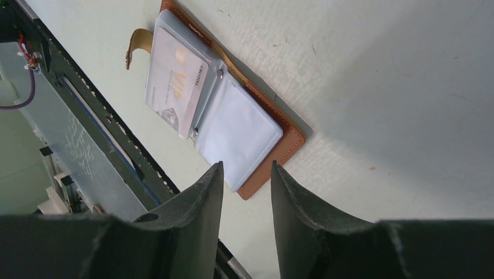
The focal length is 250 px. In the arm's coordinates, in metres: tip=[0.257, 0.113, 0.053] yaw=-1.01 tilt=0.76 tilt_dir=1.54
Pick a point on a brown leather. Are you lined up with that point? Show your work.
Brown leather: pixel (292, 140)
Spot straight below the gripper: (275, 146)
Offset right in the image ≈ 0.010 m
Offset up in the image ≈ 0.004 m
Image right, in the arm's axes = (cos(yaw), sin(yaw)) = (cos(-1.01), sin(-1.01)) = (0.532, -0.847)
Image up, in the arm's axes = (-sin(yaw), cos(yaw)) = (0.847, 0.532)
Move = offset right × image right + offset up × image up = 0.010 × (0.532, -0.847) + 0.004 × (0.847, 0.532) = (0.009, -0.006) m
Goal = tip + move = (0.257, 0.113) + (0.009, -0.006) = (0.266, 0.107) m
Length of the move = √(0.009² + (-0.006)²) = 0.011 m
Lined up (within 0.02 m)? 0.011 < 0.02, so yes
